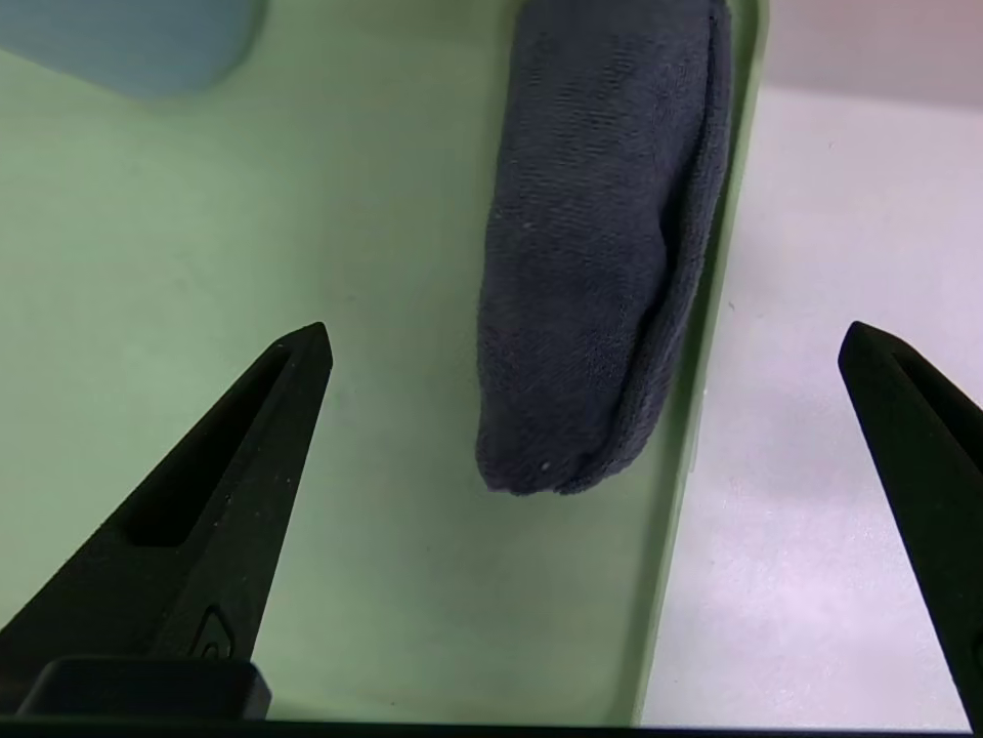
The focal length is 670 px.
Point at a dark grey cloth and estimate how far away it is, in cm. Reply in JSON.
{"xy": [613, 157], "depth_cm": 14.8}
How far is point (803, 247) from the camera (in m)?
0.198
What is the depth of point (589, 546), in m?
0.209
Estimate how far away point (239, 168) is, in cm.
21.2
